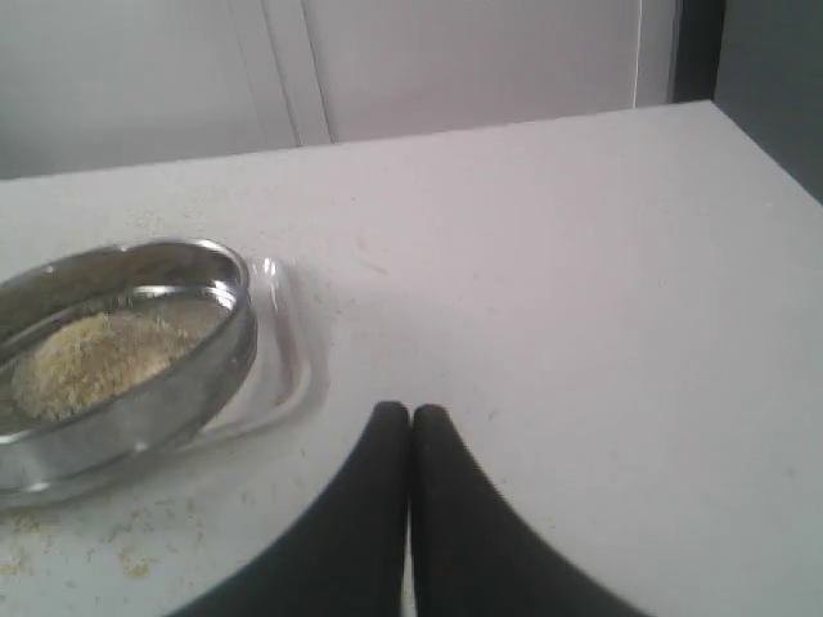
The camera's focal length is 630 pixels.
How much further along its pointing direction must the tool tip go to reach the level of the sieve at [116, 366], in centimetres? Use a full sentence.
For the fingertips to be even with the sieve at [116, 366], the arm must advance 26.0 cm.

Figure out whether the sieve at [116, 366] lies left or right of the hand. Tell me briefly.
Measured against the claw, the sieve at [116, 366] lies left.

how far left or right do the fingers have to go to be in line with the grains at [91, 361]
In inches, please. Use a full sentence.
The left-right offset of the grains at [91, 361] with respect to the end effector is 7.7 in to the left.

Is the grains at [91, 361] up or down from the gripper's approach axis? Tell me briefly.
The gripper should go down.

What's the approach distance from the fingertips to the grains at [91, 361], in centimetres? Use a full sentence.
The fingertips would draw even with the grains at [91, 361] after a forward move of 26.2 cm.

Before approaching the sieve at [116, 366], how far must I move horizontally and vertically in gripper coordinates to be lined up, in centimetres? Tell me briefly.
You'd move 18.1 cm to the left and 11.8 cm down.

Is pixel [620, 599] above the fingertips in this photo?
No.

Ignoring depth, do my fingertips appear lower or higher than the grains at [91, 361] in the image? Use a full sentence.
In the image, the fingertips appear lower than the grains at [91, 361].

